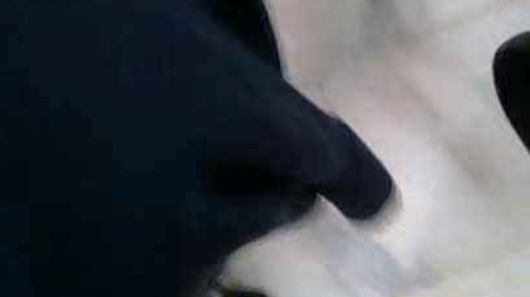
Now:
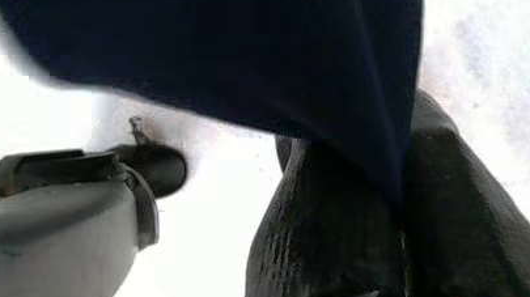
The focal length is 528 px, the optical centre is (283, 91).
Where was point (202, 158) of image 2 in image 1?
[283, 292]
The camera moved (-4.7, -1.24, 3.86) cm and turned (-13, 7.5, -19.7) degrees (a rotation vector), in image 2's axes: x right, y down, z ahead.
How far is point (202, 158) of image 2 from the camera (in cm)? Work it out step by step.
In image 1: (283, 292)
Lens distortion: small
Corrected for the turn = (283, 292) rotated by (13, -7.5, 19.7) degrees = (171, 145)
Shift in x = 171 - 202 = -31 px
Pixels from centre = 171 - 283 = -112 px
Depth = (focal length * move right - pixels from centre * move ahead) / shift = (528 * (-4.7) - (-112) * 3.86) / (-31) = (-2481.6 - (-432.32)) / (-31) = -2049.28 / (-31) = 66.1 cm
